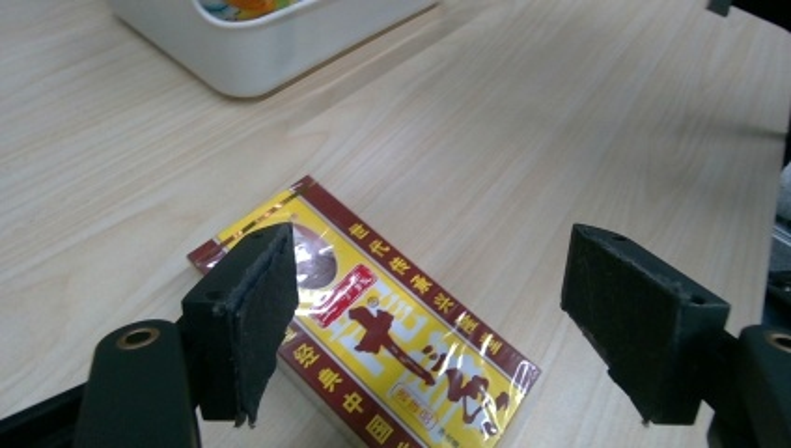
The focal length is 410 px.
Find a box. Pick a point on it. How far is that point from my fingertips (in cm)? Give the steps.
Where the fingertips would meet: pixel (430, 251), depth ≈ 11.4 cm
Box: pixel (411, 368), depth ≈ 13.6 cm
Forward = object depth - fingertip depth = 13.6 - 11.4 = 2.2 cm
Right of the fingertips ≈ -0.4 cm
Down from the fingertips ≈ 4.1 cm
Total distance = sqrt(forward^2 + right^2 + down^2) = sqrt(2.2^2 + (-0.4)^2 + 4.1^2) = 4.7 cm
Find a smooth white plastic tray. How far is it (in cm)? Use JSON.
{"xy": [245, 56], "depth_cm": 19.7}
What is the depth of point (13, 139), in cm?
18.8
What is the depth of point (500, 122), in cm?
25.4
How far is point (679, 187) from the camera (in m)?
0.249
